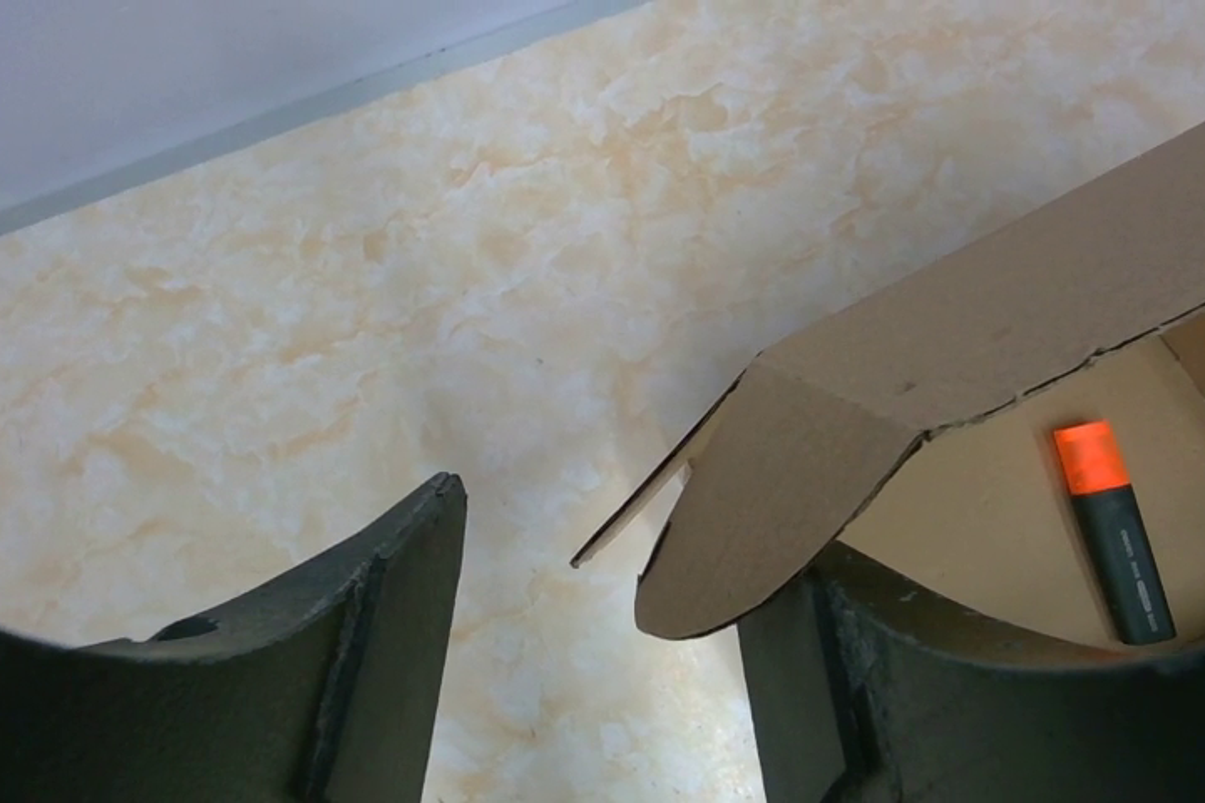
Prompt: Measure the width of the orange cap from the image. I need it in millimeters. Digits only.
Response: 26

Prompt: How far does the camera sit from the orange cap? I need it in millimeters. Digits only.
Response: 345

